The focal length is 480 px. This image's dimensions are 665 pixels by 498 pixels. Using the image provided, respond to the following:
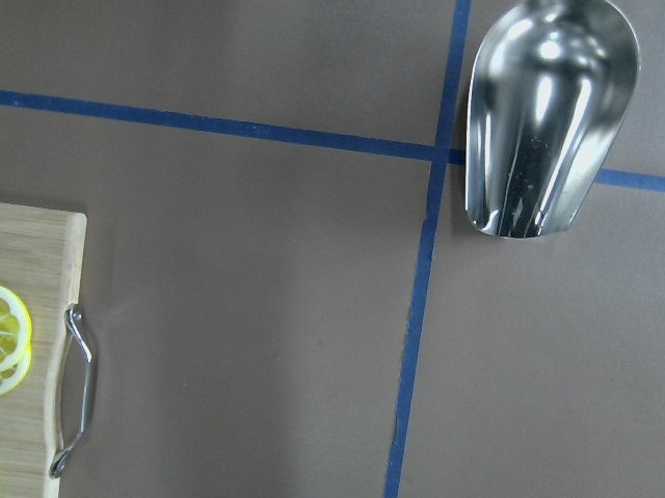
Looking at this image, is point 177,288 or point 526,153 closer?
point 526,153

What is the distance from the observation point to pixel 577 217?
331mm

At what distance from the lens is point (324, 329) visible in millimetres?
335

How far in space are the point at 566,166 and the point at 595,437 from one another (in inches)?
7.59

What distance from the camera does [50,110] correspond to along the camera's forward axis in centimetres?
32.6

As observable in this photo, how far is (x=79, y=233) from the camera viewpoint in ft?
1.058

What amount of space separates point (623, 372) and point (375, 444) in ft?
0.596

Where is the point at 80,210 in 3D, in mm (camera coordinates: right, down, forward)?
(-174, -26, 329)

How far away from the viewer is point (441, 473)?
1.115 ft

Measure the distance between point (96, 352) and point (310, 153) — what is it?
0.203 meters

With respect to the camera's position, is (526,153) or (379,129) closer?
(526,153)

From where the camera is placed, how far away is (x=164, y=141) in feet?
1.074

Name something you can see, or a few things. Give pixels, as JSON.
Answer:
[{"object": "metal scoop", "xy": [547, 115]}]

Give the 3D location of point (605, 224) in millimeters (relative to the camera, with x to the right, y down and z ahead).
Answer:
(187, -16, 331)

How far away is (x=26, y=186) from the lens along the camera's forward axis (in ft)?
1.077

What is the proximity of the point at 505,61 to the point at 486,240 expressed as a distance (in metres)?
0.116

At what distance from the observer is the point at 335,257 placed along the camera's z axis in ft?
1.089
